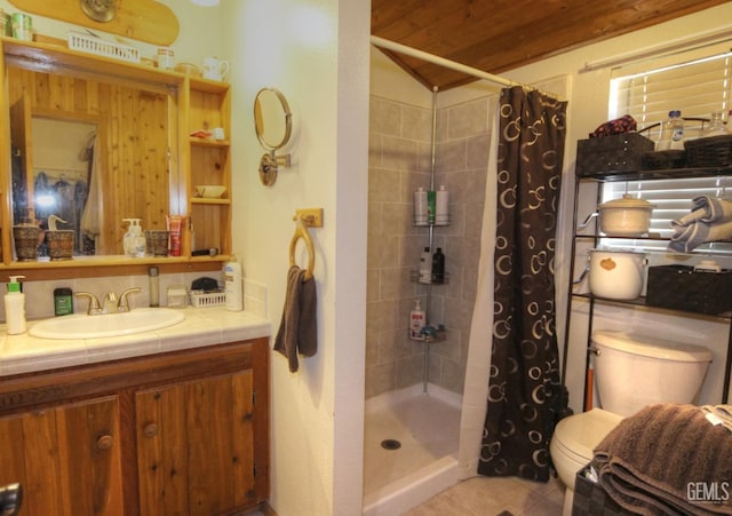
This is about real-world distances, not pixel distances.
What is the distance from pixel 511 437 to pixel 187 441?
1.53 metres

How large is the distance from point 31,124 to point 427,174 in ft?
7.14

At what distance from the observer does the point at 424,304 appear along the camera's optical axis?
2926 millimetres

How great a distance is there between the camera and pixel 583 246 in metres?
2.10

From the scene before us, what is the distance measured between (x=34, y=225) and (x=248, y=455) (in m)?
1.31

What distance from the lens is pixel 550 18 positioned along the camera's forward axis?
6.33ft

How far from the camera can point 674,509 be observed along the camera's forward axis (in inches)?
35.9

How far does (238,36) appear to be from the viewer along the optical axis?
195 centimetres

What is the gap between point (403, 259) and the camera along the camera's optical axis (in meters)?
2.79

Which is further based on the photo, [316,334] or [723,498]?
[316,334]

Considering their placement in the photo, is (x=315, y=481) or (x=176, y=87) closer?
(x=315, y=481)

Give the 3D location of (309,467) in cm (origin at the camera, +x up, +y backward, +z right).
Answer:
(-80, -154, -22)

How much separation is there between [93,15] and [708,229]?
2700 millimetres

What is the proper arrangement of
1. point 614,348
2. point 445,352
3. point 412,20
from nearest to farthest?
point 614,348
point 412,20
point 445,352

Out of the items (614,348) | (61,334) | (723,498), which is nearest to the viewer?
(723,498)

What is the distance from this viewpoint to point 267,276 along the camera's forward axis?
1789 millimetres

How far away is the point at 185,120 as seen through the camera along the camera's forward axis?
6.36ft

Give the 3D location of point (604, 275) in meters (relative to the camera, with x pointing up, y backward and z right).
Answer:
(-0.08, -1.80, 1.07)

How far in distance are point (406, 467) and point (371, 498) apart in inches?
15.7

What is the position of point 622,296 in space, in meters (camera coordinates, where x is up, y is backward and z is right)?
(-0.17, -1.77, 1.13)

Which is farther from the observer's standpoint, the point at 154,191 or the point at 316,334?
the point at 154,191

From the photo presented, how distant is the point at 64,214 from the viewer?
1.78 meters

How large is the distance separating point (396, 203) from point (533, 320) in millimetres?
1185
